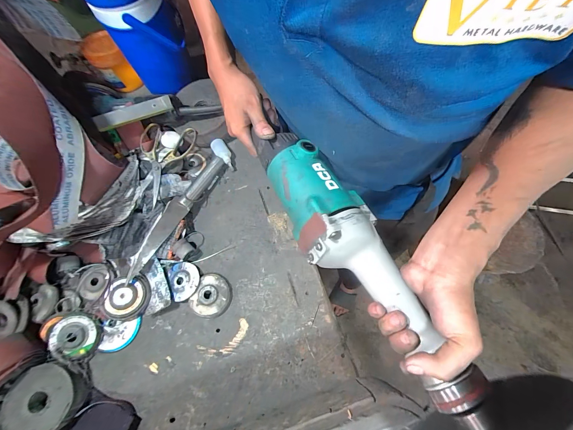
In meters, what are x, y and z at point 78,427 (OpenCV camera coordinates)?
(-0.342, 0.349, 0.421)

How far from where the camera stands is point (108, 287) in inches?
19.21

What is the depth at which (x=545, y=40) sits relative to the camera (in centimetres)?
15.4

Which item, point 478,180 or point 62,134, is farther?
point 62,134

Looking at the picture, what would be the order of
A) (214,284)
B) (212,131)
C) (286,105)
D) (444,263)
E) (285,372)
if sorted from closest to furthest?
1. (444,263)
2. (286,105)
3. (285,372)
4. (214,284)
5. (212,131)

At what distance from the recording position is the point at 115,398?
1.454ft

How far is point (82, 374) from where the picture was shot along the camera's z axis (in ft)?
1.45

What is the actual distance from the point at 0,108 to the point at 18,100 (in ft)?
0.19

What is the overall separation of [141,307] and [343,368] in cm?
39.2

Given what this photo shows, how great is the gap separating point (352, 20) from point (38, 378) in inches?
25.46

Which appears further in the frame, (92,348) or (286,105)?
(92,348)

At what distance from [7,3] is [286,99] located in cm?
75.6

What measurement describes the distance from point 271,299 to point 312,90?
0.39 meters

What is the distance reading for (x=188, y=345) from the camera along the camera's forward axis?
1.565ft

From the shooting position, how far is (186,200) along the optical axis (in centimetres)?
55.4

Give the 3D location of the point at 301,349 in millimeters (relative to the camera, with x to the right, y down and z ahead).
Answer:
(27, 247, 471)

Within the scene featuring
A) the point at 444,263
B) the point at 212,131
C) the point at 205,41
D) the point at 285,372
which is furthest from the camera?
the point at 212,131

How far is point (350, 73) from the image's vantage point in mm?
210

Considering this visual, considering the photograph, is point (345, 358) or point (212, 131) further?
point (212, 131)

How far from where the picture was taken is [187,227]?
0.54 meters

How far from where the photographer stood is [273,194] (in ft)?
1.93

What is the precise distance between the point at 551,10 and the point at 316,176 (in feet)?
0.74

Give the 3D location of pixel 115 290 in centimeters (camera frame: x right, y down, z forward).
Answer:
(-31.9, 14.2, 47.9)
